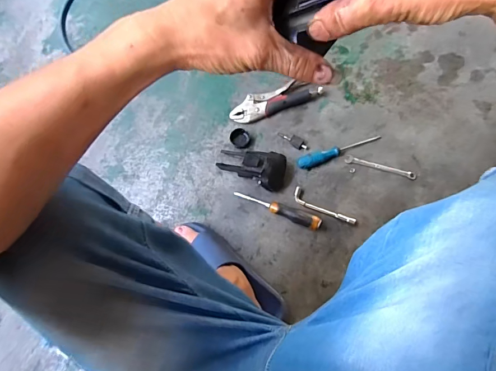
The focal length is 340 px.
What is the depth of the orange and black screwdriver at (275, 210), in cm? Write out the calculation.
Edges: (234, 192), (321, 227)
True size across the line of sight ≈ 20.1 cm
Size in pixels = √((321 - 234)² + (227 - 192)²) = 94 px
Depth = focal length · true size / size in pixels = 340 · 20.1 / 94 = 72.7 cm
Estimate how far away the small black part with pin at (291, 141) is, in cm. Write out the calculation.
Edges: (279, 132), (306, 150)
True size across the line of sight ≈ 7.4 cm
Size in pixels = √((306 - 279)² + (150 - 132)²) = 32 px
Depth = focal length · true size / size in pixels = 340 · 7.4 / 32 = 78.6 cm
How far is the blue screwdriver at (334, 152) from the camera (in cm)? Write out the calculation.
Edges: (299, 167), (379, 136)
True size across the line of sight ≈ 19.2 cm
Size in pixels = √((379 - 299)² + (167 - 136)²) = 86 px
Depth = focal length · true size / size in pixels = 340 · 19.2 / 86 = 75.9 cm
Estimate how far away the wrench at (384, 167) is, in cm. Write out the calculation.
Edges: (344, 158), (416, 177)
True size across the line of sight ≈ 16.5 cm
Size in pixels = √((416 - 344)² + (177 - 158)²) = 74 px
Depth = focal length · true size / size in pixels = 340 · 16.5 / 74 = 75.8 cm
